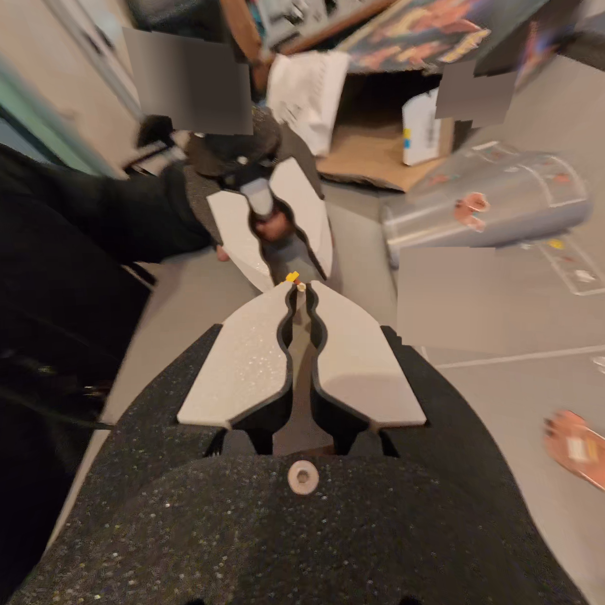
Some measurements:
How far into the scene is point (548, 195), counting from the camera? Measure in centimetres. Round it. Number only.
17
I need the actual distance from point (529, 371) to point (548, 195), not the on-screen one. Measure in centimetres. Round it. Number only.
12
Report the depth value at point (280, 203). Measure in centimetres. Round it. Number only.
19
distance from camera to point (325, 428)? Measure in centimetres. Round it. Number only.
8
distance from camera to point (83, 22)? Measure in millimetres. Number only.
2124
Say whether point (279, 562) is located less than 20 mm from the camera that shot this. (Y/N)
N
